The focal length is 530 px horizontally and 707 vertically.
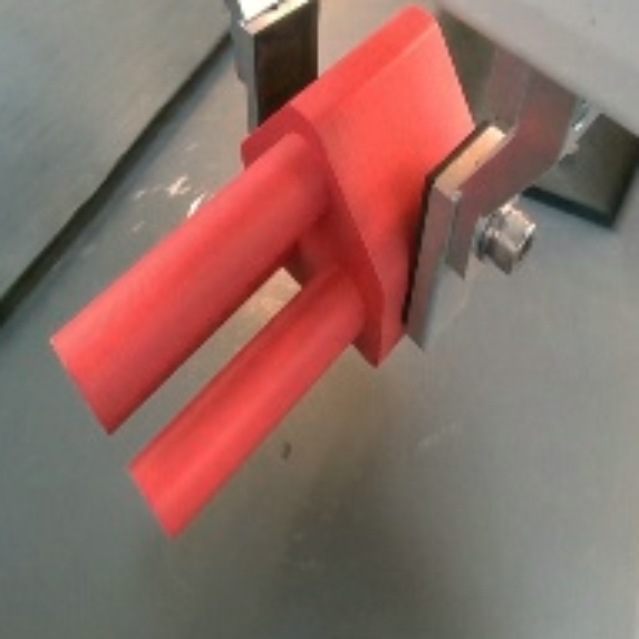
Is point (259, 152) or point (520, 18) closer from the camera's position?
point (520, 18)

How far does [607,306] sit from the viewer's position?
0.222m

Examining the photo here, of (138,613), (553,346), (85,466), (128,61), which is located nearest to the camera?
(138,613)

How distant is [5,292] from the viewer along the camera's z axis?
0.708 ft

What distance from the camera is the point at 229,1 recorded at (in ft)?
0.425

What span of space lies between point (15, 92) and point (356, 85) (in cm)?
18.6

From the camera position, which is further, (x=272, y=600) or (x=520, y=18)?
(x=272, y=600)

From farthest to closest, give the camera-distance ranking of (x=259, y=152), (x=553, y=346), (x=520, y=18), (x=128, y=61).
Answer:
1. (x=128, y=61)
2. (x=553, y=346)
3. (x=259, y=152)
4. (x=520, y=18)

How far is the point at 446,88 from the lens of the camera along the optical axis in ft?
0.409

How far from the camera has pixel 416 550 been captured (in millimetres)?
172

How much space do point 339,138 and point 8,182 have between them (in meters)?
0.177

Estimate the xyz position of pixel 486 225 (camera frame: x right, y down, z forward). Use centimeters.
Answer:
(3.3, -1.4, 10.5)

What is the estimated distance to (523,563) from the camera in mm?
169

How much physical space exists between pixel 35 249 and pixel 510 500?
0.678 ft

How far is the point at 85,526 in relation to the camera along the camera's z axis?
0.176 m

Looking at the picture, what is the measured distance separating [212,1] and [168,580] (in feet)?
0.807

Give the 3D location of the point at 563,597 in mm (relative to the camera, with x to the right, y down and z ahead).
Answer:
(78, 66, 164)

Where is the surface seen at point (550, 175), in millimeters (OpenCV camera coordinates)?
(111, -52, 252)

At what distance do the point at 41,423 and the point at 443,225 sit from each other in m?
0.164

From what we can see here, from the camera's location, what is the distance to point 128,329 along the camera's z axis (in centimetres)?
9.5

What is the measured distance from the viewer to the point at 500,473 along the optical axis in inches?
7.28

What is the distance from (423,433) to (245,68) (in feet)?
0.374

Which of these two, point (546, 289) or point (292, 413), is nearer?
point (292, 413)
